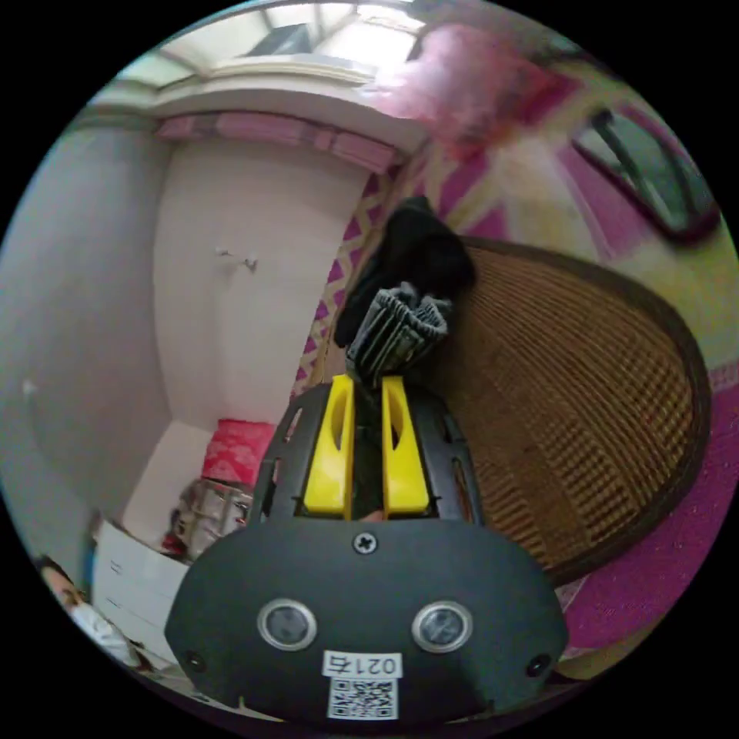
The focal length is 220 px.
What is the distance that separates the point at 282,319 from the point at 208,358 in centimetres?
113.3

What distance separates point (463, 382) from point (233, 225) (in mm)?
2144

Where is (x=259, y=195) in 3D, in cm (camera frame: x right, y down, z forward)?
(-91.3, -146.3, 127.3)

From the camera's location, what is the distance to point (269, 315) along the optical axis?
1.98 metres

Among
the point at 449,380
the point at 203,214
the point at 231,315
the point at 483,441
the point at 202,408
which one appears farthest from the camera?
the point at 202,408

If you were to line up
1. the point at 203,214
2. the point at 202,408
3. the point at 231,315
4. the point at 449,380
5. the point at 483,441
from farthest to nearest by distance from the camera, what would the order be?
the point at 202,408 > the point at 231,315 > the point at 203,214 > the point at 449,380 > the point at 483,441

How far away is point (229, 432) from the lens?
2729 mm

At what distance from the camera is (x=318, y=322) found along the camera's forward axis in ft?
6.74

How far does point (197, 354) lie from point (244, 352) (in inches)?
26.10

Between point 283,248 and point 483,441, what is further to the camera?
point 283,248

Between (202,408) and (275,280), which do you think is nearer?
(275,280)

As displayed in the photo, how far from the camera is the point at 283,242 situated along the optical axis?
156.8cm

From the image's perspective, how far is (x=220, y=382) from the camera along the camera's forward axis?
242.6 cm

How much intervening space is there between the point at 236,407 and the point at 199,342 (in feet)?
3.59

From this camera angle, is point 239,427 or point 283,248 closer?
point 283,248

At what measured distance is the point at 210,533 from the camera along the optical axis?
1892 millimetres

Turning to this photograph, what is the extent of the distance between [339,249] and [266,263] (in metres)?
0.67

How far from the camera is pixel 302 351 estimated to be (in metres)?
2.29

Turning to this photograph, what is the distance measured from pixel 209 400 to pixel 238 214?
243.6 centimetres

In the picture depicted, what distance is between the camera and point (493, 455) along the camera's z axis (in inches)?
7.62

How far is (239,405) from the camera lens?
106.97 inches

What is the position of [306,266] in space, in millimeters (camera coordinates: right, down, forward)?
(-573, -959, 1734)

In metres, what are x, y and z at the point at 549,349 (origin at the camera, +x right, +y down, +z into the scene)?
(0.165, -0.025, 0.163)
